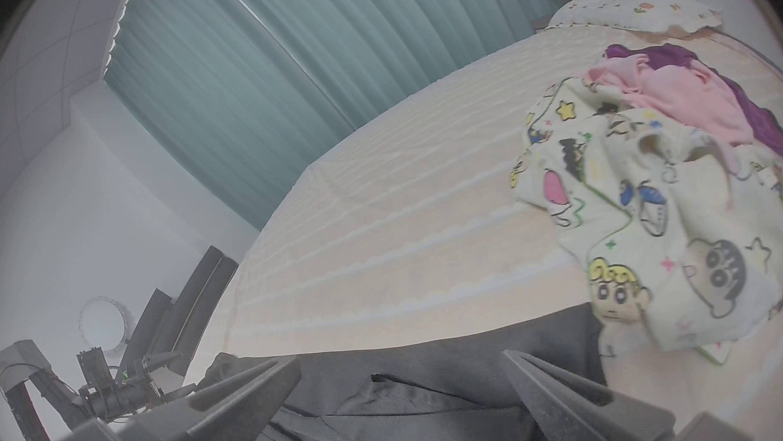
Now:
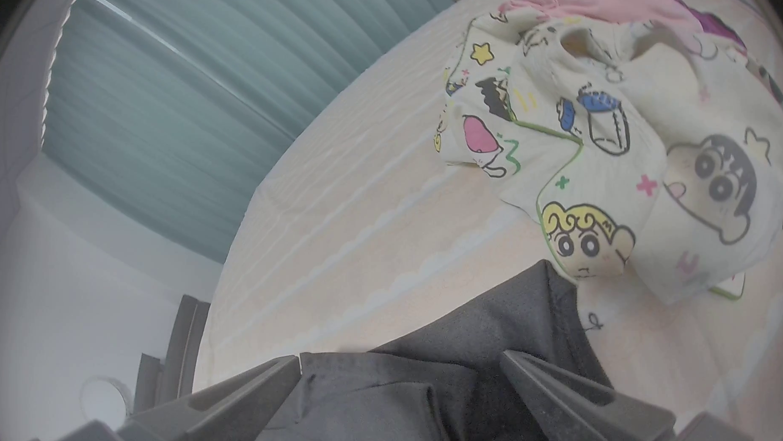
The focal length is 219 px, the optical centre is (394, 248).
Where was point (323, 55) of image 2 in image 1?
[399, 55]
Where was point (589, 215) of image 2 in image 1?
[624, 274]
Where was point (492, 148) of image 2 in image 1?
[563, 202]
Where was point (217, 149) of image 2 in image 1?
[278, 120]
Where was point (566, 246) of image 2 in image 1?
[603, 292]
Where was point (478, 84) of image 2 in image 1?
[561, 142]
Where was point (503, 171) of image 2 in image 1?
[568, 222]
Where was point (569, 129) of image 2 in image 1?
[625, 204]
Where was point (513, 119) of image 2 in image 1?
[583, 180]
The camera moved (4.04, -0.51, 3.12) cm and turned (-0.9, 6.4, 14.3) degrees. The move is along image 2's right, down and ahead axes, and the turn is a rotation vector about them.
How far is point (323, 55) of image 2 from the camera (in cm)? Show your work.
In image 1: (399, 55)
Lens distortion: too large to triangulate
Estimated depth: about 96.8 cm
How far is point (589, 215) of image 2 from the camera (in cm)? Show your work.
In image 1: (624, 274)
Lens distortion: too large to triangulate
Estimated depth: about 7.4 cm
